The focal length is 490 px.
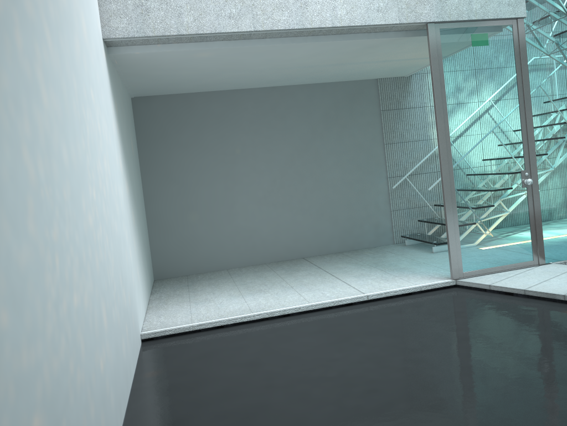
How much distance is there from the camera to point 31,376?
1126 mm

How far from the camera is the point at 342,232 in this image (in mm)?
5829

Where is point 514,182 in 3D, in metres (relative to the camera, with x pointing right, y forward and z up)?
(1.90, 4.05, 0.11)

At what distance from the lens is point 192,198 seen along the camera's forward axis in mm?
5450

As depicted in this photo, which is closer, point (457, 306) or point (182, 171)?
point (457, 306)

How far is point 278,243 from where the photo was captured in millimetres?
5668

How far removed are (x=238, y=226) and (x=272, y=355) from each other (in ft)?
9.07

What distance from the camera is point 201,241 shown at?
5484 mm

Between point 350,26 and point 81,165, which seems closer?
point 81,165

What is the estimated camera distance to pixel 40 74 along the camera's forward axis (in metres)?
1.55

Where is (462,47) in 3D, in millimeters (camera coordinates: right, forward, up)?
(1433, 3927, 1182)

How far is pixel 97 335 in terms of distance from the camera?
1.94m

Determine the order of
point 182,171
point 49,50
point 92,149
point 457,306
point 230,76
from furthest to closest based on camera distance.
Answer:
point 182,171, point 230,76, point 457,306, point 92,149, point 49,50

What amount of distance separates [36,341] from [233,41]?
2.96 m

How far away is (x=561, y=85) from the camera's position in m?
4.12

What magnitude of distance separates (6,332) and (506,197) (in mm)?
3880

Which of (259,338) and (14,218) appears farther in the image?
(259,338)

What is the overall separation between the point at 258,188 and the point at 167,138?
1152 millimetres

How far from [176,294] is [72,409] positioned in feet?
10.4

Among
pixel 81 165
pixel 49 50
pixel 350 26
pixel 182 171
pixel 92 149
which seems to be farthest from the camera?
pixel 182 171

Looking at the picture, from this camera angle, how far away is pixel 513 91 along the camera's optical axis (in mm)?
4029

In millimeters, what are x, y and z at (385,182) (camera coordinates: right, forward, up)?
(1234, 5930, 166)

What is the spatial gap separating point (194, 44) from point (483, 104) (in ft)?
7.68
